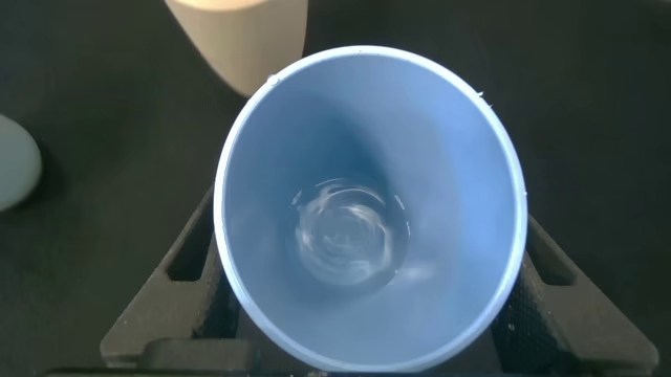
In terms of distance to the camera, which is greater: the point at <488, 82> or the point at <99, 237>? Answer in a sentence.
The point at <488, 82> is the more distant one.
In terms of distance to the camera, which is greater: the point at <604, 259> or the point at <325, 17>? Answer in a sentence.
The point at <325, 17> is the more distant one.
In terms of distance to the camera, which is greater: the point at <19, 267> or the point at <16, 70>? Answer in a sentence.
The point at <16, 70> is the more distant one.
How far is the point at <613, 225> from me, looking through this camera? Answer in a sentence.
It's about 235 mm away.
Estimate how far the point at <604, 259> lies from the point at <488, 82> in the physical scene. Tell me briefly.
About 149 mm apart.
